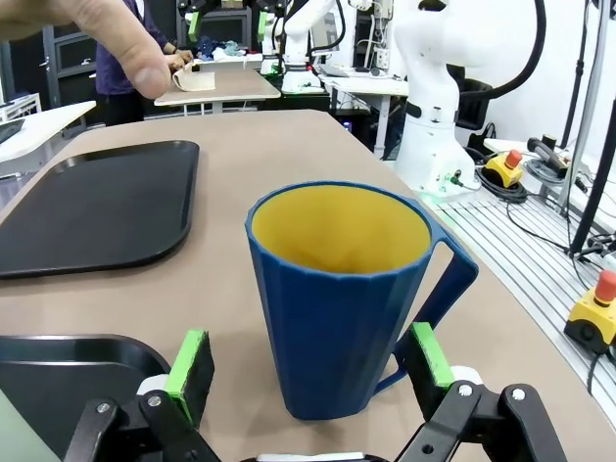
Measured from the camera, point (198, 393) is 4 inches away.
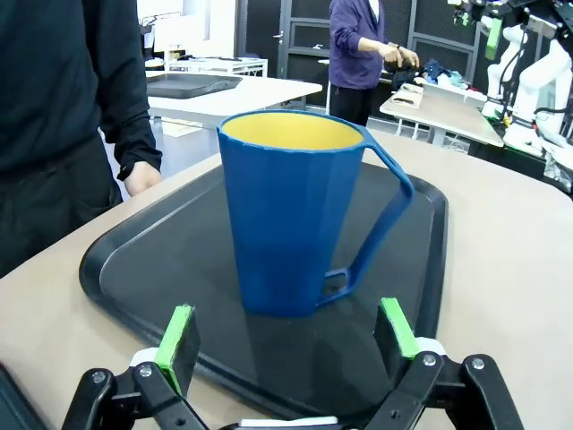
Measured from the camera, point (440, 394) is 4 inches away.
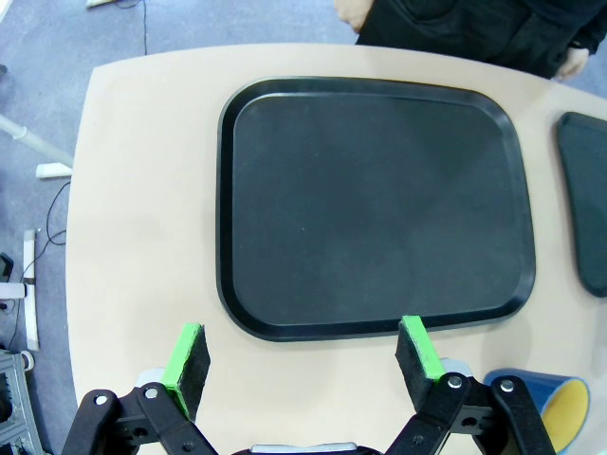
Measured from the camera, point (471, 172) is 14 inches away.
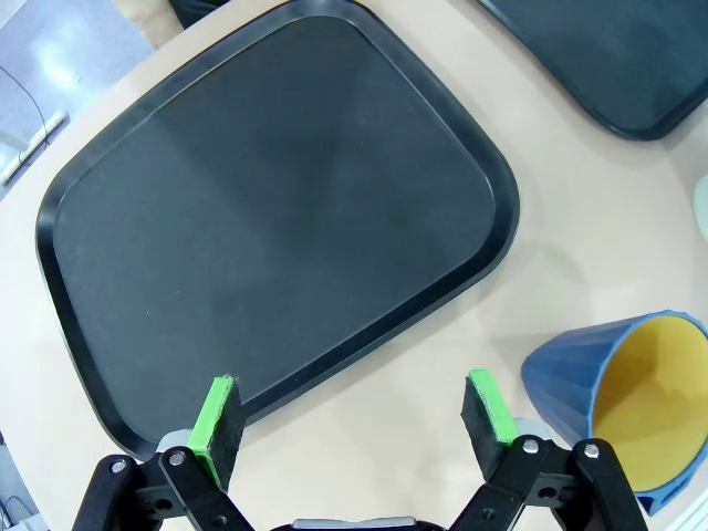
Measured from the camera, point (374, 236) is 10 inches away.
